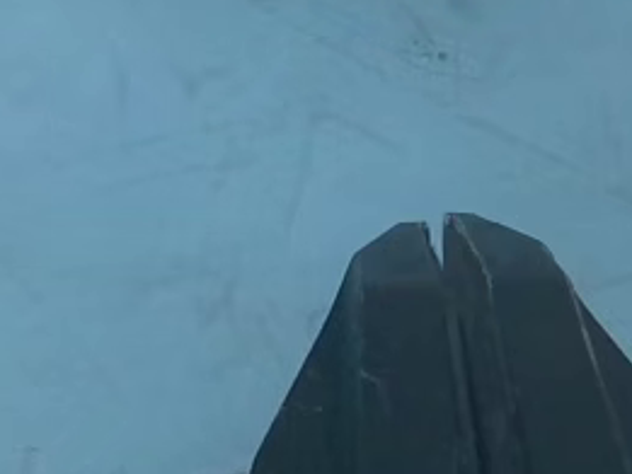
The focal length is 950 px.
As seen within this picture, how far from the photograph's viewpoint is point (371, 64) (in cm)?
12.0

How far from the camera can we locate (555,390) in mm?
68

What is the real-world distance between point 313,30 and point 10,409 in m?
0.06

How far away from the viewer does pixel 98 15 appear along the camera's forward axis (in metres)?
0.12

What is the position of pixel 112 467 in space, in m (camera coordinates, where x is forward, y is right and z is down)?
(0.096, -0.020, 0.022)

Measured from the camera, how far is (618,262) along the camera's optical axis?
10.6 cm

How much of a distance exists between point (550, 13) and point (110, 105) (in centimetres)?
5.9

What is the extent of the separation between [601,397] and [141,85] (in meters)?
0.07

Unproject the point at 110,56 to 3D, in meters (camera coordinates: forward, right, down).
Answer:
(0.120, -0.026, -0.023)

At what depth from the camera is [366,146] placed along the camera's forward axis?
11.5 cm

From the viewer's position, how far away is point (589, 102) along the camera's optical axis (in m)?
0.12

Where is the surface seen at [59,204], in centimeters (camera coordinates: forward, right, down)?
(11.1, -2.9, -0.4)

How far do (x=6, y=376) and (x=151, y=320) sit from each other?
16 millimetres

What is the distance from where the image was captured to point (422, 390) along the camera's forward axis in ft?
0.23

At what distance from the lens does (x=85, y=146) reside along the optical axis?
11.4 centimetres

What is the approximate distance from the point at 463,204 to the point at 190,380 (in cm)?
3.7

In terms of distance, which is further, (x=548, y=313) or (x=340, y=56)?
(x=340, y=56)

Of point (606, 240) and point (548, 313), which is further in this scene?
point (606, 240)

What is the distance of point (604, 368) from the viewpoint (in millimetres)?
70

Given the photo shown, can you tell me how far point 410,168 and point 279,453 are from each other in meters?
0.05
